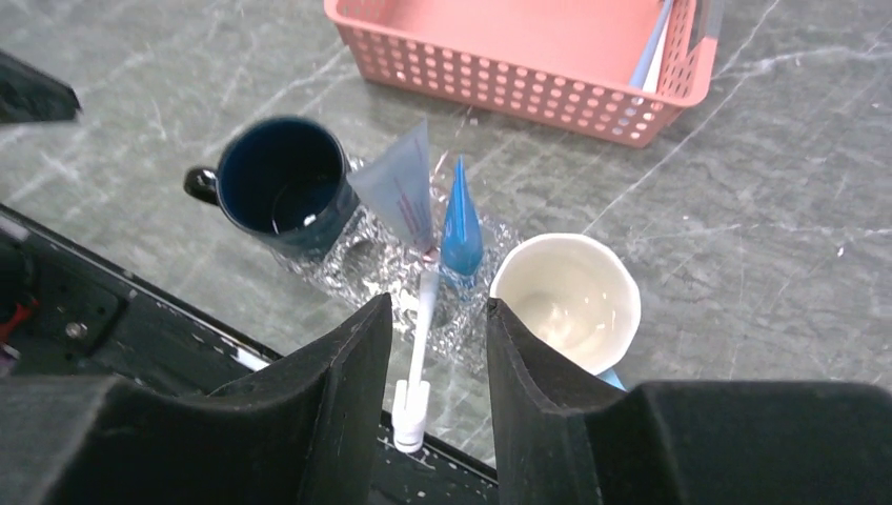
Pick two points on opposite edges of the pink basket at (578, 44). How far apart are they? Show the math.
Actual span: about 28.5 cm
Edges: (362, 73), (710, 73)
Span in pixels = 710 - 362 = 348 px
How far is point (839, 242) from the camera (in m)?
0.380
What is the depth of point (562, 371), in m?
0.085
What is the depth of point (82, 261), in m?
0.383
